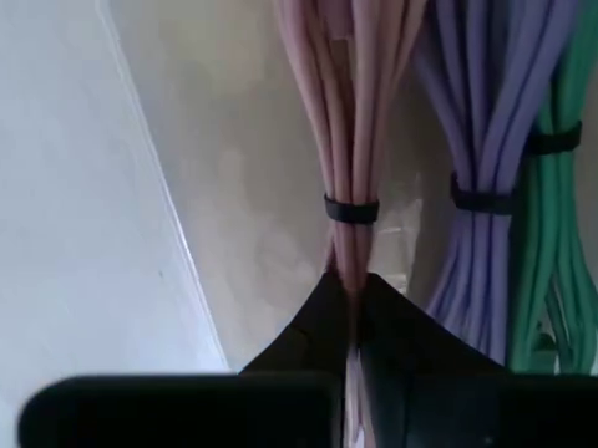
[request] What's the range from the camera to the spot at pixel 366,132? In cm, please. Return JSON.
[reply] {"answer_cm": 8.4}
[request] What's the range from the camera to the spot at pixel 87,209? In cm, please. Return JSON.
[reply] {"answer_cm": 11.0}
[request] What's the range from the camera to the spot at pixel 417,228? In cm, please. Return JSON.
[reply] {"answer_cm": 10.6}
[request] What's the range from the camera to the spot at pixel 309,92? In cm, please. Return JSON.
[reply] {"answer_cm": 8.5}
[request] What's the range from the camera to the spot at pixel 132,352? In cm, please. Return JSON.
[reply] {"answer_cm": 13.5}
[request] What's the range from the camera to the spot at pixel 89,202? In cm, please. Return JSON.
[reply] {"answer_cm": 10.9}
